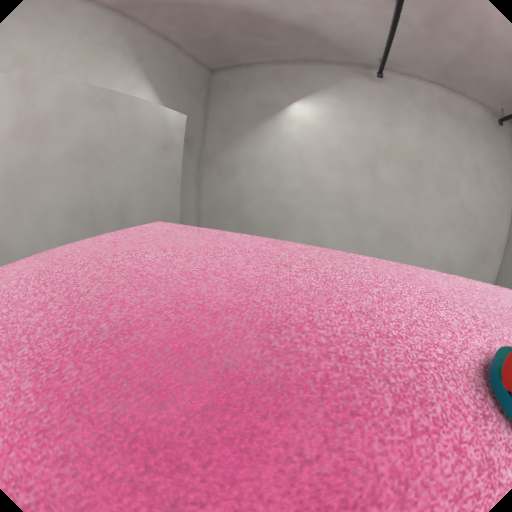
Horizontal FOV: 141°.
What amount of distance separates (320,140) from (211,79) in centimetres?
179.8

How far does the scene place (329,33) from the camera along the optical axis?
108.3 cm

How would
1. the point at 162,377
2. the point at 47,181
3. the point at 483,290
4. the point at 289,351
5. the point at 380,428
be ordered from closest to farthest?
the point at 380,428 < the point at 162,377 < the point at 289,351 < the point at 483,290 < the point at 47,181

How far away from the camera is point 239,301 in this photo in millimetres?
212

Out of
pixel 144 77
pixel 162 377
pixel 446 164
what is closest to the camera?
pixel 162 377

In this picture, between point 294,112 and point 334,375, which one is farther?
point 294,112

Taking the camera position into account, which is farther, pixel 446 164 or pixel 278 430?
pixel 446 164

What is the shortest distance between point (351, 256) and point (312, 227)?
1961 millimetres

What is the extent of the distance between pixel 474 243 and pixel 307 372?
302.3 centimetres

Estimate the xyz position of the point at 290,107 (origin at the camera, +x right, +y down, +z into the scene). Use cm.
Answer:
(39.9, -171.7, 196.4)

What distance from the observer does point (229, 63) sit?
187.9cm

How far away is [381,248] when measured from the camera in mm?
2061

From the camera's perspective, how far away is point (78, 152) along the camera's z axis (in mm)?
861

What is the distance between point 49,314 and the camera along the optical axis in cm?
12.9

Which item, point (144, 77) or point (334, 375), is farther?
point (144, 77)

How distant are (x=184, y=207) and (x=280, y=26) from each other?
2386 mm

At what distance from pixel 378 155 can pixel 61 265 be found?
2516 mm

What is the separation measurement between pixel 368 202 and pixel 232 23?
2.374m

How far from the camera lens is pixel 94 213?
1.114 meters

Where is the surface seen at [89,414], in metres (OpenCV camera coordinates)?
(-0.094, 0.089, 0.066)

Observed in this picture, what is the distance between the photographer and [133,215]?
146.4 centimetres

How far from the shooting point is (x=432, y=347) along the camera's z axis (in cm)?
13.7

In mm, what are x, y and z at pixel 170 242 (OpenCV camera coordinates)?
(-171, -27, 393)
